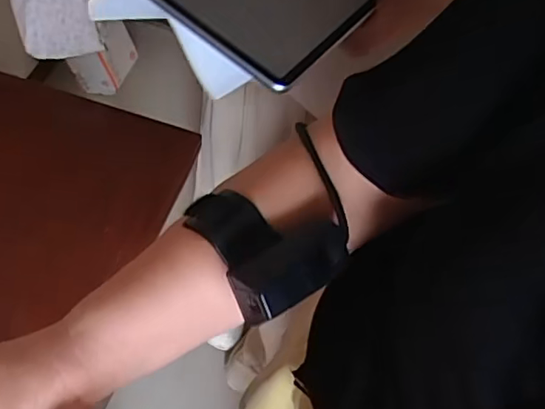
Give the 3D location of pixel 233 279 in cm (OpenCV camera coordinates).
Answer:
(-2.3, 4.1, 29.5)

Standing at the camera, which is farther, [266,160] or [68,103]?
[68,103]

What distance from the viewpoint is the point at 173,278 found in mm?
297

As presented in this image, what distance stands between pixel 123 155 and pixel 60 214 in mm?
114

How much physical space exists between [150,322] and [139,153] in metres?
0.45

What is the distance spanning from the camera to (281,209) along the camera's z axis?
1.114 ft

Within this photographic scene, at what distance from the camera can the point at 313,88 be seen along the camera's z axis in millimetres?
476

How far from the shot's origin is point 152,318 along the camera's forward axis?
288mm

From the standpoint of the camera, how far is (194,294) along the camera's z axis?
305mm

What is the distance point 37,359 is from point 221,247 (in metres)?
0.12

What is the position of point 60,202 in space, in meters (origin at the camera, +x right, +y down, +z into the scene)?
(-0.279, -0.003, 0.682)

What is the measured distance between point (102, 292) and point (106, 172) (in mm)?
442

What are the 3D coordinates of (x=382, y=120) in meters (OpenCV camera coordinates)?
(0.053, -0.042, 0.303)

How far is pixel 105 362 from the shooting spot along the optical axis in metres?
0.27

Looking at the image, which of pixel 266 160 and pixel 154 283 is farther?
pixel 266 160

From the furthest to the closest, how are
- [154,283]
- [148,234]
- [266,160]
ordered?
[148,234] > [266,160] > [154,283]

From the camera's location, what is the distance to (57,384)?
248 mm

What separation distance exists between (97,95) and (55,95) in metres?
0.97

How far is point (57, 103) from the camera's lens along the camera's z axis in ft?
2.30

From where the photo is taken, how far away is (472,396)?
0.24m

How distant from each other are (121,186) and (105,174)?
2.7cm

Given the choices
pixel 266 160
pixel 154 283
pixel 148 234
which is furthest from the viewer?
pixel 148 234
